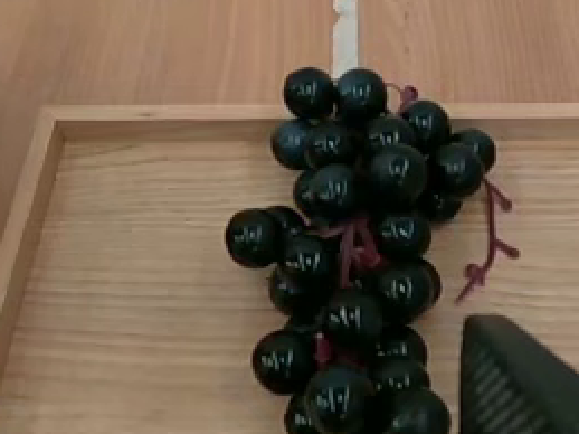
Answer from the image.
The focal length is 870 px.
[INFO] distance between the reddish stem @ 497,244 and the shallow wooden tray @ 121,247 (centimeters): 14.7
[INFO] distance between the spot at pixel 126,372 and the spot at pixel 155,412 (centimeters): 1.9
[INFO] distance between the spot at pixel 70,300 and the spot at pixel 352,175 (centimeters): 12.0
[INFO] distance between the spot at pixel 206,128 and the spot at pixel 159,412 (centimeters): 11.9
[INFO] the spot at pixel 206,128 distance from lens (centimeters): 36.6
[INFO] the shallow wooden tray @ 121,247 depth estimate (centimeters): 35.0
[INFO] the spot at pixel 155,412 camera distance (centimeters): 31.2
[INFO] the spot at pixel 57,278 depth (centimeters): 34.5
